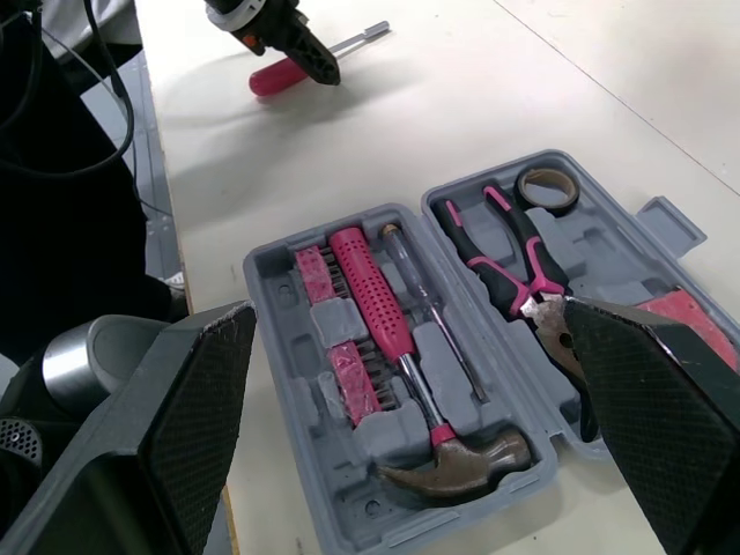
[request] Give the depth of the spot at pixel [531, 496] relative to the camera. [millimetres] Tell me briefly.
[reply] Estimated at 207 mm.
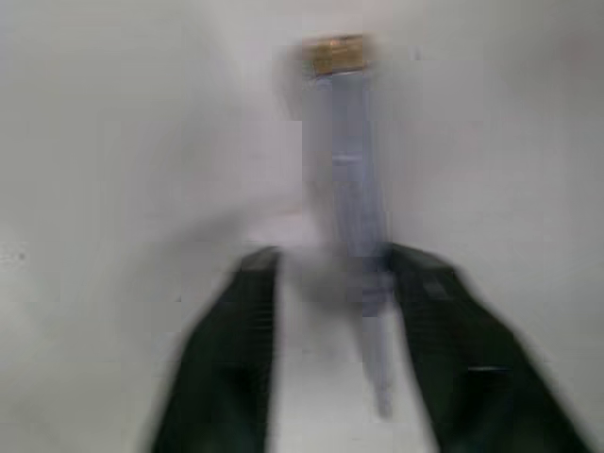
[request] Give the depth of the slim screwdriver @ [343, 170] relative to the camera. [millimetres] Tell me briefly.
[reply] Estimated at 90 mm.
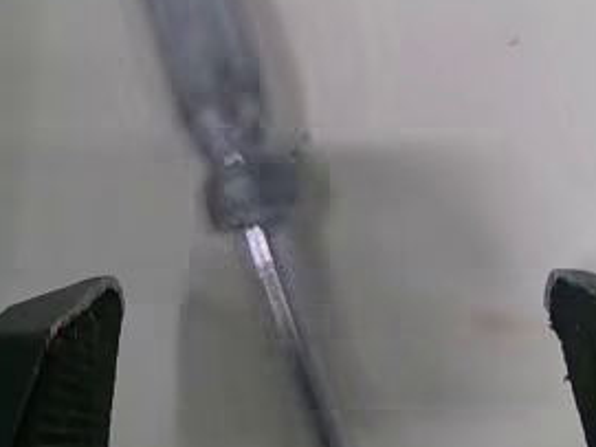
[request] Give the depth of the spot at pixel [592, 441] relative to the camera. [millimetres] Tell me briefly.
[reply] Estimated at 100 mm.
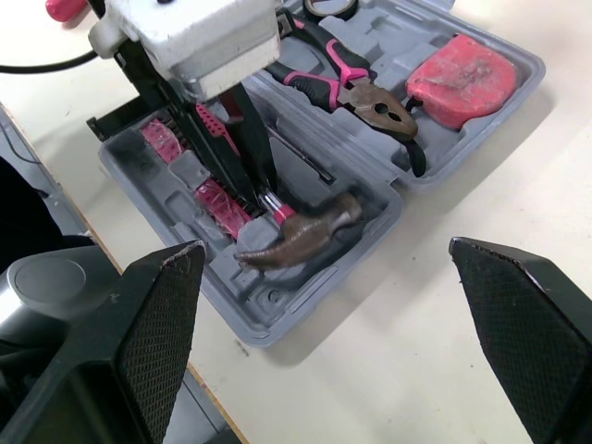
[request] Give the depth of the spot at pixel [561, 71] relative to the camera. [millimetres] Tell me briefly.
[reply] Estimated at 230 mm.
